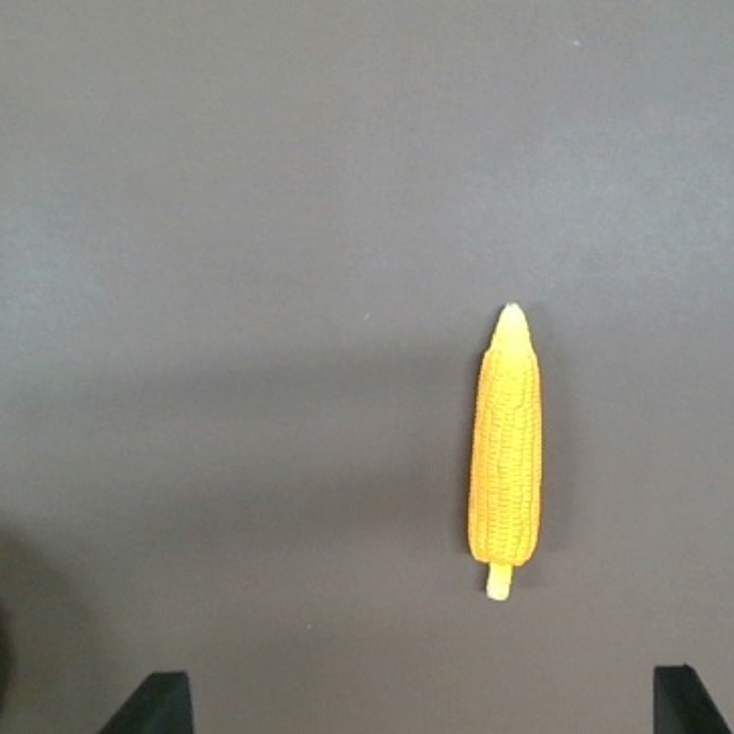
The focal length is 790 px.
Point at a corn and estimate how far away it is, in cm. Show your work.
Pixel: (505, 430)
Opposite edges: (499, 599), (514, 305)
Size in pixels = sqrt((514 - 499)^2 + (599 - 305)^2) = 294 px
True size ≈ 21.2 cm
Distance from the camera = focal length * true size / size in pixels = 790 * 21.2 / 294 = 57.0 cm
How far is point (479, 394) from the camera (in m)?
0.547
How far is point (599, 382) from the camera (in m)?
0.562
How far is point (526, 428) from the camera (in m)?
0.534
